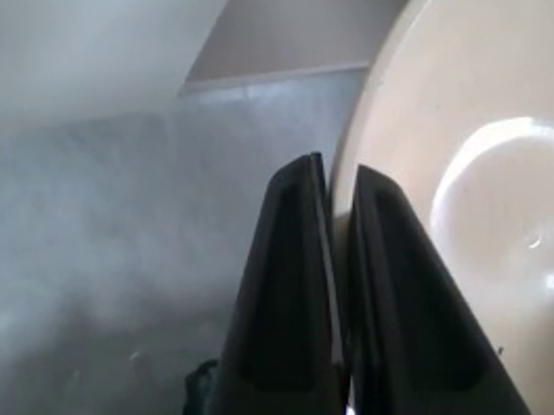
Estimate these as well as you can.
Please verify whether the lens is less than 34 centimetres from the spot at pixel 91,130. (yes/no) no
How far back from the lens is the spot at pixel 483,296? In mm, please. about 163 millimetres
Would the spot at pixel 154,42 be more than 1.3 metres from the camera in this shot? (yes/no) no
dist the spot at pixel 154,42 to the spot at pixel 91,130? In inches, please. about 11.0 inches
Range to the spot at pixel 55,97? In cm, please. about 58.0 centimetres
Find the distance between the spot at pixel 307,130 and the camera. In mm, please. about 854 millimetres
